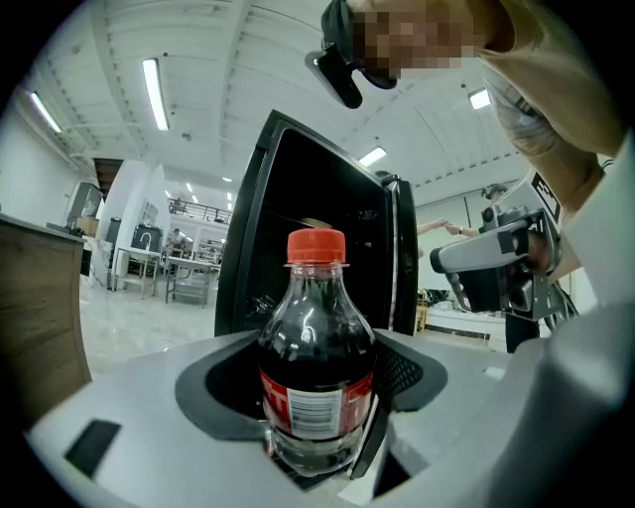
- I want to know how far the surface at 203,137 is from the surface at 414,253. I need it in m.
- Just about 3.59 m.
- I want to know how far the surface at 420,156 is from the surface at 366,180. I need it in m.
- Just about 2.98 m.
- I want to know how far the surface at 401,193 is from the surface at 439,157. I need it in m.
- Just about 3.07 m.
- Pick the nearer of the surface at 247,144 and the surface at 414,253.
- The surface at 414,253, by the look of it.
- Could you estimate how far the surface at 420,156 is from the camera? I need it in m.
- Close to 2.15 m.
